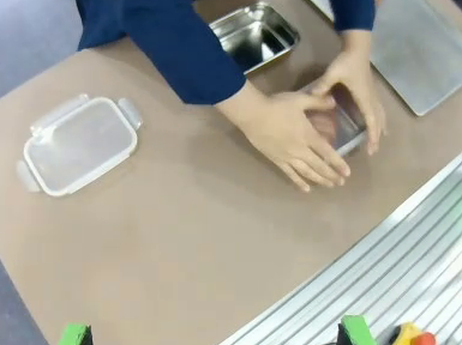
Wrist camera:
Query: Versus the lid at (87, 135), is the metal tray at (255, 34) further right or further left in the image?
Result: right
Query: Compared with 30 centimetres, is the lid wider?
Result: No
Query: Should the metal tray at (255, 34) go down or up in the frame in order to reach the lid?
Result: down
